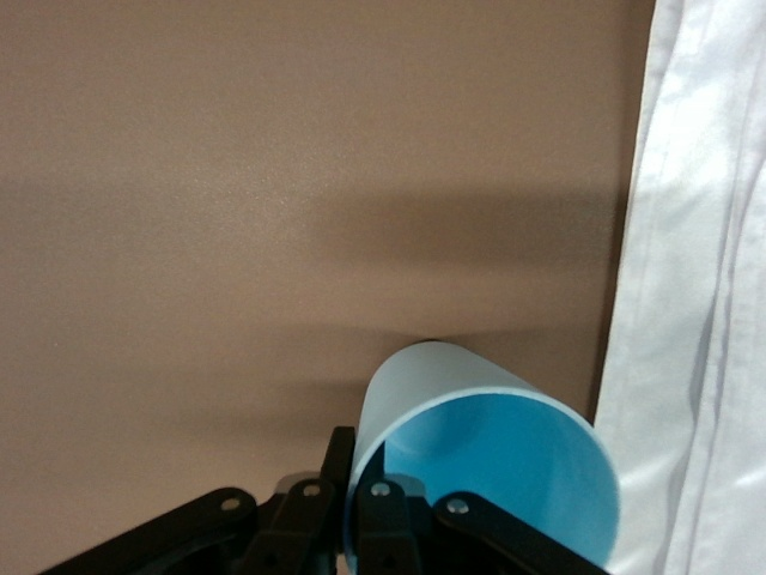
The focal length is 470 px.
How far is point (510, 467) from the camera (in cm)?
18.0
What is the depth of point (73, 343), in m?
0.204
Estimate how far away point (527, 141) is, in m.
0.185
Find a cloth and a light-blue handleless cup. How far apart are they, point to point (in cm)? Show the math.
Cloth: at (682, 404), depth: about 19.9 cm
Light-blue handleless cup: at (461, 425), depth: about 20.4 cm
Gap in the image plane: about 9.6 cm
Depth gap = 20.4 - 19.9 = 0.5 cm
Total distance = sqrt(gap in the image plane^2 + depth gap^2) = sqrt(9.6^2 + 0.5^2) = 9.6 cm
